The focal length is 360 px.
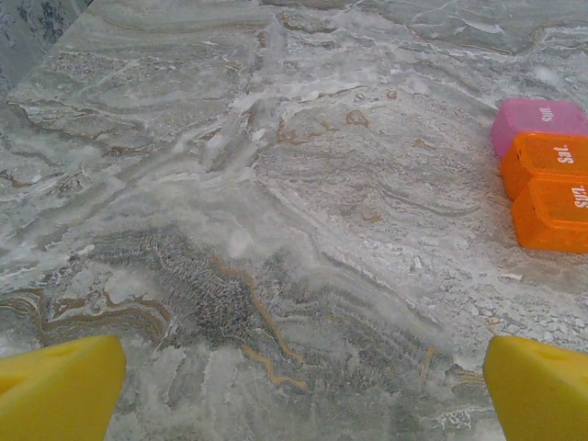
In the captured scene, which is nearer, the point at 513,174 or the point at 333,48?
the point at 513,174

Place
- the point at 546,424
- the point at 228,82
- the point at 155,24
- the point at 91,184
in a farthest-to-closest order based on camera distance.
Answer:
the point at 155,24 > the point at 228,82 > the point at 91,184 > the point at 546,424

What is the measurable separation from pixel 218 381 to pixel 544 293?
0.142 m

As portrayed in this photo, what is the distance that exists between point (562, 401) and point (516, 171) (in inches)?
5.33

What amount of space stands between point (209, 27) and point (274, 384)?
0.276 meters

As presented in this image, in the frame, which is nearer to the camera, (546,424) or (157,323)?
(546,424)

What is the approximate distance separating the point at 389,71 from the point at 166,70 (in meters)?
0.158

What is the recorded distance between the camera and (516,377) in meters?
0.081

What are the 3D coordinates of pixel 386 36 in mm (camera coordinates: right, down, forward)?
(68, -143, 278)

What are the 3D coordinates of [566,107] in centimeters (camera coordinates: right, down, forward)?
(14.3, -6.0, 19.0)

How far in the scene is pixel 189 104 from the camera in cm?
23.3

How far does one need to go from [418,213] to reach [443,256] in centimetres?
2.6

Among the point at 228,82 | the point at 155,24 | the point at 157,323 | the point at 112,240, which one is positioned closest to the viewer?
the point at 157,323

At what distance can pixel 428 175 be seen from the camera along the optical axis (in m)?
0.195

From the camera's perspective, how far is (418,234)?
0.173 m

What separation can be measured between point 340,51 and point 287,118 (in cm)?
8.5

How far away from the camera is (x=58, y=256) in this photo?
0.556 ft

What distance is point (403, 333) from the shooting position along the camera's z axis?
146 mm

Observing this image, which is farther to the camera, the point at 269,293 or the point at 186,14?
the point at 186,14

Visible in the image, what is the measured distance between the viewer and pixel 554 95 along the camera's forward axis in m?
0.234

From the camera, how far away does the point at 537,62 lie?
256mm

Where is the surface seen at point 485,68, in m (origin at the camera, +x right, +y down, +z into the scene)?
(0.132, -0.108, 0.252)

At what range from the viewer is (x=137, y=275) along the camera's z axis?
16.3 cm
